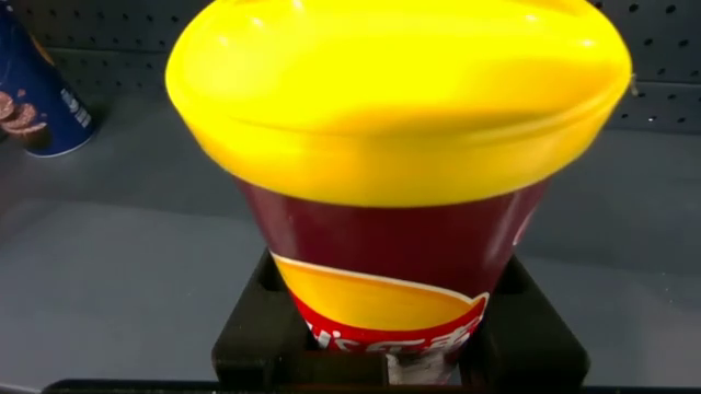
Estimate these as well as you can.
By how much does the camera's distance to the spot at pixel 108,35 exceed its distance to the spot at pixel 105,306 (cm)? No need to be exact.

12

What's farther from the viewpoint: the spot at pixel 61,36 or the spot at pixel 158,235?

spot at pixel 61,36

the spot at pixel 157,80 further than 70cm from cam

no

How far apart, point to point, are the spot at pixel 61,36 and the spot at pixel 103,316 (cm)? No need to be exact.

30

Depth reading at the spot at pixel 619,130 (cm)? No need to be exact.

34

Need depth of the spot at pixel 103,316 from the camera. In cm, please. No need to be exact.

23

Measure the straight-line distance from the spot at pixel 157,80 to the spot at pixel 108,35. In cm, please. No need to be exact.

6

